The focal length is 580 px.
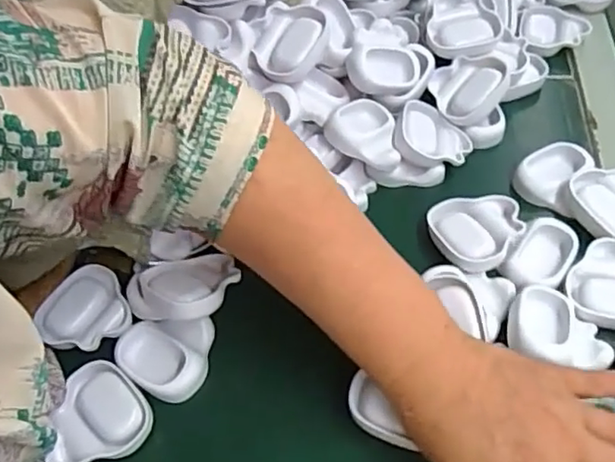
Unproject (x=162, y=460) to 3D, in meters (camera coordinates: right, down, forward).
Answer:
(-0.088, 0.140, 0.357)

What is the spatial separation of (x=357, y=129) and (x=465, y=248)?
12.4 cm

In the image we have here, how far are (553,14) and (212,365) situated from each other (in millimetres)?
452

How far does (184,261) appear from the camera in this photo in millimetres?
409

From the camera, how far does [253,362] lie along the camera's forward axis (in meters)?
0.385

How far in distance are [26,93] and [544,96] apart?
433mm

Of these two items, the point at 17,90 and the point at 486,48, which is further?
the point at 486,48

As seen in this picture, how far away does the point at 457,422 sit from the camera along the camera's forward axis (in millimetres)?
302

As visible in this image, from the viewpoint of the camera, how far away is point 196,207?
0.318 m

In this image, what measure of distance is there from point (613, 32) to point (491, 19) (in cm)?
14.1

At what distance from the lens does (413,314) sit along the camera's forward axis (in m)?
0.318

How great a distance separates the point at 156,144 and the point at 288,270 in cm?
9.6

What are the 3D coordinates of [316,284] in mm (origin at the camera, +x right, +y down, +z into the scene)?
(5, 29, 316)

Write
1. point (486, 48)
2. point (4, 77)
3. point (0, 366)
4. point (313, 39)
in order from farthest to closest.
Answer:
point (486, 48)
point (313, 39)
point (0, 366)
point (4, 77)

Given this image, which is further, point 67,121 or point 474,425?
point 474,425

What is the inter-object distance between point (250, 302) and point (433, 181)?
0.577 feet

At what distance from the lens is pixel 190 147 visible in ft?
0.991

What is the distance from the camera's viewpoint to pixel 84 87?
0.275 m

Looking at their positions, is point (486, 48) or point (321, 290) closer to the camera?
point (321, 290)

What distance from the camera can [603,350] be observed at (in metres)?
0.356

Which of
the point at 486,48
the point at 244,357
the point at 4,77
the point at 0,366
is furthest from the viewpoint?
the point at 486,48

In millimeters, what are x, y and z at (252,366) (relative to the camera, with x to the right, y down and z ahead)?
(-36, 89, 384)

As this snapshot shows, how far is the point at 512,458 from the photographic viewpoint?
29.2cm
